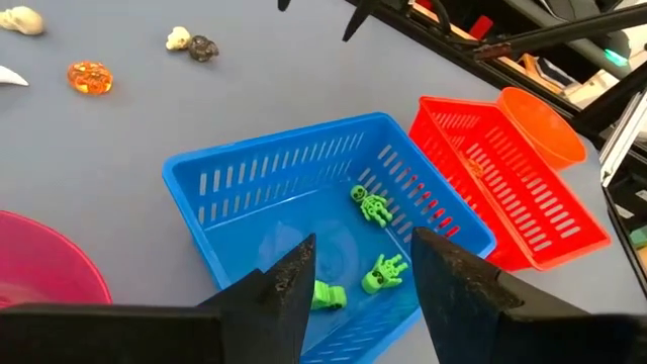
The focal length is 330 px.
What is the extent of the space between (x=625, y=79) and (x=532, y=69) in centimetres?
19.5

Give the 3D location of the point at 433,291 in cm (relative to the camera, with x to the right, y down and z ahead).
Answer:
(2.8, 2.7, 8.5)

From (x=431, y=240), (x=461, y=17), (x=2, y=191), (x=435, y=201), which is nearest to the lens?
(x=431, y=240)

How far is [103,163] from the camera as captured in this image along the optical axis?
187 millimetres

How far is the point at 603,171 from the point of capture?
45.4cm

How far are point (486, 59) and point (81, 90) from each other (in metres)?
0.508

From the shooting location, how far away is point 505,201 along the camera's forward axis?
308 mm

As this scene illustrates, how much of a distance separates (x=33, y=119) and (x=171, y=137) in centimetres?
7.2

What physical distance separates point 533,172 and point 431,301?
10.28 inches

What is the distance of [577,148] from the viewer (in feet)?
1.247

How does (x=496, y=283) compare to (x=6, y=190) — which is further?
(x=6, y=190)

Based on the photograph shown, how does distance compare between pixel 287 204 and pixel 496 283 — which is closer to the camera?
pixel 496 283

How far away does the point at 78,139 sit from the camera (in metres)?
0.189

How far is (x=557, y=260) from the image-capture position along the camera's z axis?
0.677 ft

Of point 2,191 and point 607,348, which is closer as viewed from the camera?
point 607,348

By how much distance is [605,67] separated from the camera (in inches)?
26.76

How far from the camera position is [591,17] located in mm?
417

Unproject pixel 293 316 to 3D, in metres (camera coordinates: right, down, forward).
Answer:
(-0.007, 0.029, 0.072)

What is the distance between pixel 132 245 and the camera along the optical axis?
16.8 centimetres

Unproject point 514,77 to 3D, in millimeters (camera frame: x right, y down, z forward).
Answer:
(303, -175, 524)

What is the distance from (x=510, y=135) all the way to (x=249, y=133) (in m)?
0.239

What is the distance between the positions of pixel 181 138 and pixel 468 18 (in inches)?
30.86

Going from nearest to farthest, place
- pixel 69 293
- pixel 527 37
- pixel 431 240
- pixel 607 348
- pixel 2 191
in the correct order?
pixel 607 348 < pixel 431 240 < pixel 69 293 < pixel 2 191 < pixel 527 37
